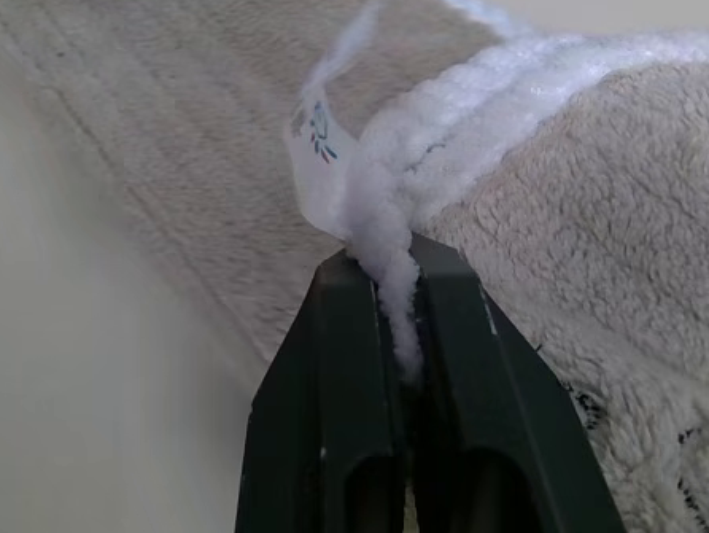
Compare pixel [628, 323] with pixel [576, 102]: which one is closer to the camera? pixel [628, 323]
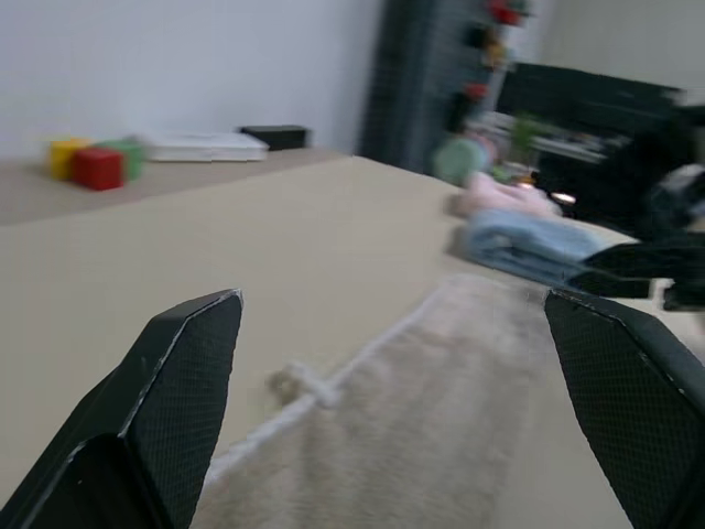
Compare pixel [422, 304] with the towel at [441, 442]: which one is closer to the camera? towel at [441, 442]
